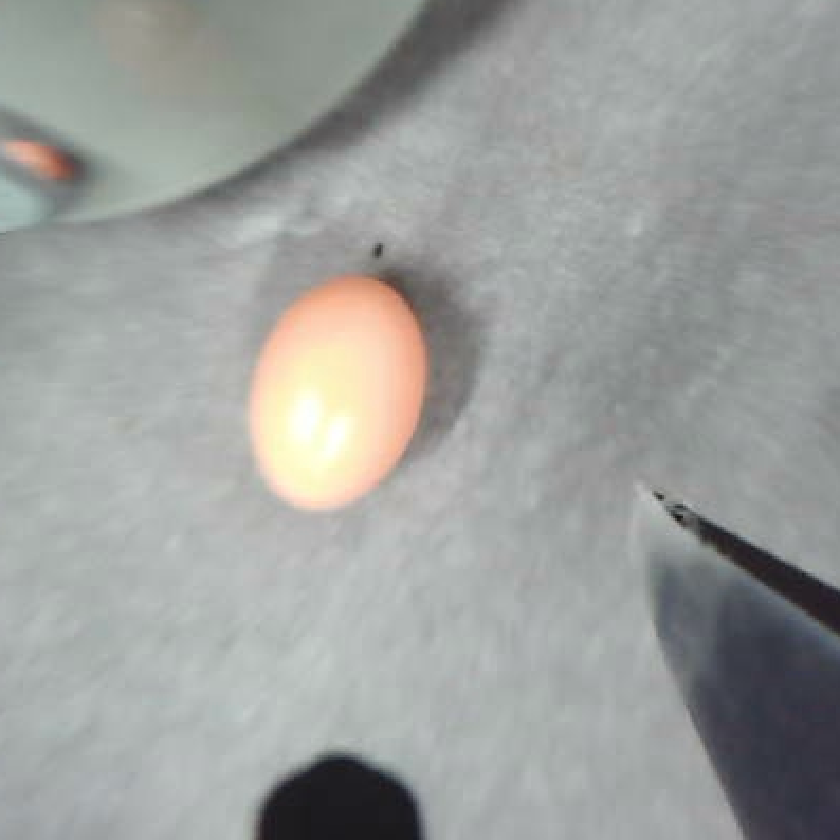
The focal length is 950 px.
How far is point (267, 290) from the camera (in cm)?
27.4
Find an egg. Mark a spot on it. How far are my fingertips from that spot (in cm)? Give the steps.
Where the fingertips would meet: at (327, 513), depth ≈ 13.4 cm
Egg: at (341, 373), depth ≈ 22.7 cm
Forward = object depth - fingertip depth = 22.7 - 13.4 = 9.3 cm
Right of the fingertips ≈ 0.3 cm
Down from the fingertips ≈ -1.5 cm
Straight-line distance = √(forward² + right² + down²) = √(9.3² + 0.3² + (-1.5)²) = 9.4 cm
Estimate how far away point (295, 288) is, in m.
0.272
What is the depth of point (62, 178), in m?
0.212
